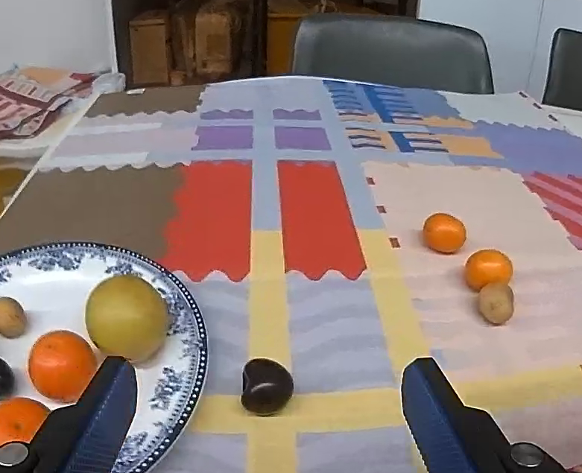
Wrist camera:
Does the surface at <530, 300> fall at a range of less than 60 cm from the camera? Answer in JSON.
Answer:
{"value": true}
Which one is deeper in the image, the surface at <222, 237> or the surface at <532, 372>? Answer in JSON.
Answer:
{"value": "surface at <222, 237>"}
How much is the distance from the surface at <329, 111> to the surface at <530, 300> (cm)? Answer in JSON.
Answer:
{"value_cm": 37.6}
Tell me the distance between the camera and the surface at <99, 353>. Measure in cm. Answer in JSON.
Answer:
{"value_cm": 25.0}
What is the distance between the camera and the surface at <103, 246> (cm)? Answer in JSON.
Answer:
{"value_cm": 32.2}
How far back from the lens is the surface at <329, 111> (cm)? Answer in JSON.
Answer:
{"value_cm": 59.4}
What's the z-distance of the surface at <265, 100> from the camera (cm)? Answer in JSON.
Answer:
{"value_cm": 62.0}
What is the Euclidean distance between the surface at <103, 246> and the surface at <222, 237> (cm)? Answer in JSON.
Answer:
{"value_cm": 9.4}
